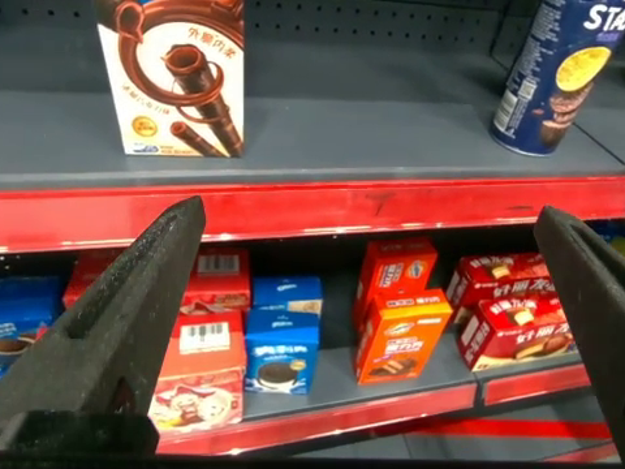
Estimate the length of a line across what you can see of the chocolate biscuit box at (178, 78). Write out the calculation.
Physical size ≈ 8.6 cm
Edge pixels: (108, 78), (244, 78)
Size in the image = 244 - 108 = 136 px
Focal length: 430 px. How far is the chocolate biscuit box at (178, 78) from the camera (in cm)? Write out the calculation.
Depth = focal length * physical size / size in the image = 430 * 8.6 / 136 = 27.2 cm
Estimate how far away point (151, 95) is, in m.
0.281
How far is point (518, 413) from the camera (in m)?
1.048
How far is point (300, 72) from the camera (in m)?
0.457
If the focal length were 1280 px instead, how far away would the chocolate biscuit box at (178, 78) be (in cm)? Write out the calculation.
Depth = focal length * physical size / size in the image = 1280 * 8.6 / 136 = 80.9 cm
